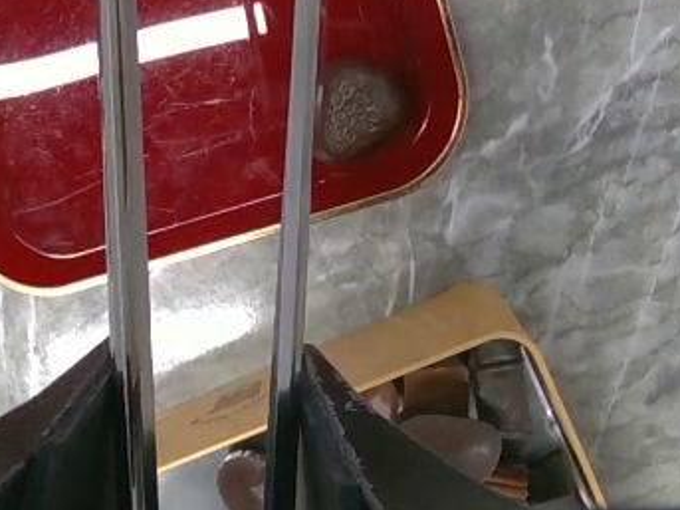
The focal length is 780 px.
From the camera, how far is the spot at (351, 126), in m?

Estimated at 0.237 m.

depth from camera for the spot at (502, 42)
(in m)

About 0.250 m.

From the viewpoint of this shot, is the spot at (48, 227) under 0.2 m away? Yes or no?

No

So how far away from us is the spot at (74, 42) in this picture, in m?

It's 0.246 m away.

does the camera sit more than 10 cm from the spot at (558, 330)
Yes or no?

Yes

